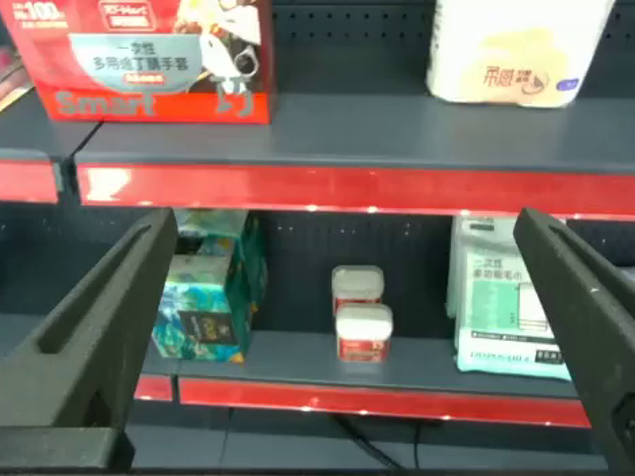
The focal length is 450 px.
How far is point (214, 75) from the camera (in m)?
0.44
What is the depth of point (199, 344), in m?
0.73
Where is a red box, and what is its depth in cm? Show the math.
Position in the image: (142, 54)
Opposite edges: (22, 56), (272, 56)
Size in the image = 272 - 22 = 250 px
Actual size ≈ 25.9 cm
Distance from the camera = focal length × actual size / size in the image = 450 × 25.9 / 250 = 46.6 cm
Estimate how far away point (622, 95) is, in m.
0.49
